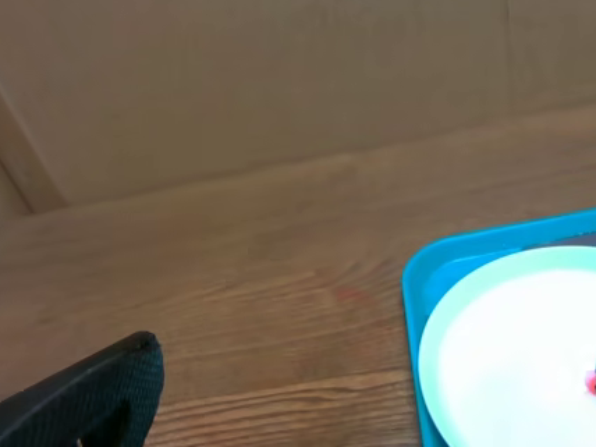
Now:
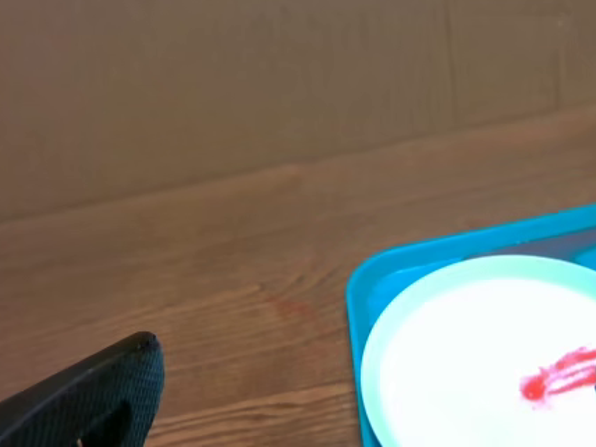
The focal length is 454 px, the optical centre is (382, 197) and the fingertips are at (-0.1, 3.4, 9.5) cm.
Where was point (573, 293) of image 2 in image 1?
out of view
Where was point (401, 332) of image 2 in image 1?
[459, 323]
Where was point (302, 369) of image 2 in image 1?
[358, 355]
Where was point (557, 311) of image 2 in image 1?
out of view
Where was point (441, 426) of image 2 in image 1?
[501, 419]
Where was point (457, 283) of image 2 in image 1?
[516, 274]
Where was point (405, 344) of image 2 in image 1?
[463, 335]
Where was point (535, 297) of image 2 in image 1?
out of view
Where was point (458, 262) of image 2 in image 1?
[517, 252]
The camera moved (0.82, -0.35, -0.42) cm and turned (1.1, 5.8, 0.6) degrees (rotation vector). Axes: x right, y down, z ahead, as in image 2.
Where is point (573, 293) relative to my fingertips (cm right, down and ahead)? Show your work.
In image 1: out of view, so can't triangulate
Estimated depth: about 31.1 cm
Right of the camera = (x - centre x) * depth / focal length = (573 - 382) * 31.1 / 454 = 13.1 cm
Down from the camera = (y - centre y) * depth / focal length = (293 - 197) * 31.1 / 454 = 6.6 cm
From the fingertips = (right, down, depth) - fingertips = (13.1, 6.6, 31.1) - (-0.1, 3.4, 9.5) = (13.2, 3.2, 21.6) cm
Between the fingers? no
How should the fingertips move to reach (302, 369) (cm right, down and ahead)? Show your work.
In image 1: (358, 355)
Lens distortion: small
Corrected for the turn = (358, 355) rotated by (-1.1, -5.8, -0.6) degrees = (313, 367)
Disparity in x = 313 - 302 = 11 px
Pixels from centre = 313 - 382 = -69 px
Depth = (focal length * move right - pixels from centre * move ahead) / disparity = (454 * 0.82 - (-69) * (-0.42)) / 11 = (372.28 - 28.98) / 11 = 343.3 / 11 = 31.2 cm
Right of the camera = (x - centre x) * depth / focal length = (302 - 382) * 31.2 / 454 = -5.5 cm
Down from the camera = (y - centre y) * depth / focal length = (369 - 197) * 31.2 / 454 = 11.8 cm
From the fingertips = (right, down, depth) - fingertips = (-5.5, 11.8, 31.2) - (-0.1, 3.4, 9.5) = (-5.4, 8.4, 21.7) cm
Between the fingers? no
